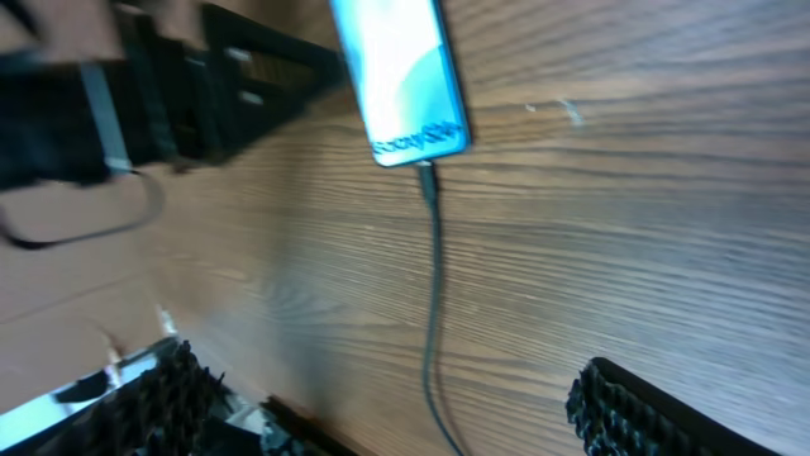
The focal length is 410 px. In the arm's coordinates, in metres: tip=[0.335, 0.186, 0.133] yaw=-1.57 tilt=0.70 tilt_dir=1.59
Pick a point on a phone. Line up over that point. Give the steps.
Phone: pixel (389, 29)
Going straight down, the gripper lands at: (597, 203)
Error right in the image: about -0.124 m
Error up in the image: about 0.074 m
Image right, in the arm's axes = (cos(yaw), sin(yaw)) = (cos(-1.57), sin(-1.57)) = (0.001, -1.000)
Image up, in the arm's axes = (-sin(yaw), cos(yaw)) = (1.000, 0.001)
Move = error right * image right + error up * image up = -0.124 * (0.001, -1.000) + 0.074 * (1.000, 0.001) = (0.074, 0.124) m
Target = tip + move = (0.335, 0.186) + (0.074, 0.124) = (0.409, 0.310) m
Distance to move = sqrt(0.074^2 + 0.124^2) = 0.144 m
Already lined up (within 0.02 m)? 0.144 >= 0.02, so no
